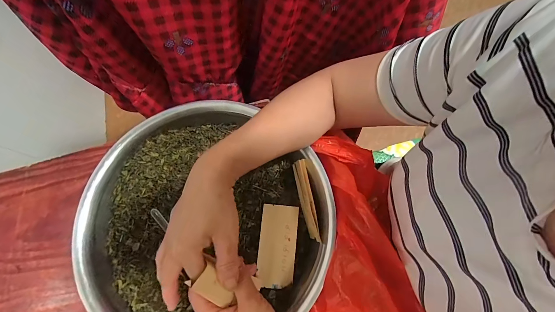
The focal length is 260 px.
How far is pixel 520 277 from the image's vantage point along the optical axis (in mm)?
215

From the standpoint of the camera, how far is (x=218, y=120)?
418 mm

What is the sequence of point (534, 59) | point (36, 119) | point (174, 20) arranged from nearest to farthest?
point (534, 59), point (174, 20), point (36, 119)

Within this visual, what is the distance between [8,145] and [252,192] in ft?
2.209

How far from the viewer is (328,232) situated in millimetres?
336

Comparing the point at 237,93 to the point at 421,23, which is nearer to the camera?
the point at 421,23

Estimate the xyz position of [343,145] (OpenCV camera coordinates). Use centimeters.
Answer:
(9.5, -1.5, 37.1)

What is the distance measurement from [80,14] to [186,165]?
0.207 m

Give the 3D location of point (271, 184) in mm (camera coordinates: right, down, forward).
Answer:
(-9, 43, 387)

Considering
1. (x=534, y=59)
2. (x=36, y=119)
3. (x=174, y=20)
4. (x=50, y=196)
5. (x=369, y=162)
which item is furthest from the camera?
(x=36, y=119)

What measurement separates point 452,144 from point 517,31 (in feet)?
0.334

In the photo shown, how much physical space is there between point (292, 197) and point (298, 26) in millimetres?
256

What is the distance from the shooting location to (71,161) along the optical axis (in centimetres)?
47.2

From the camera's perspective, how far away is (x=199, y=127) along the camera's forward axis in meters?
0.418

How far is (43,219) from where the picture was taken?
1.459 ft

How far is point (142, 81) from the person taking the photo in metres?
0.392

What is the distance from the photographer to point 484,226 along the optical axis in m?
0.241

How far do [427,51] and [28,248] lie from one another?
0.638 metres

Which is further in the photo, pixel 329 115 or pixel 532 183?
pixel 329 115

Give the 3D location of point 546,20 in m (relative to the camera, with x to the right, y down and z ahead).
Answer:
(0.186, -0.094, 0.180)

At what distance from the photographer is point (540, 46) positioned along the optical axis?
182 mm

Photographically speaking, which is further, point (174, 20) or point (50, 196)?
point (50, 196)

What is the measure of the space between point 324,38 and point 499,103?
27.8 centimetres
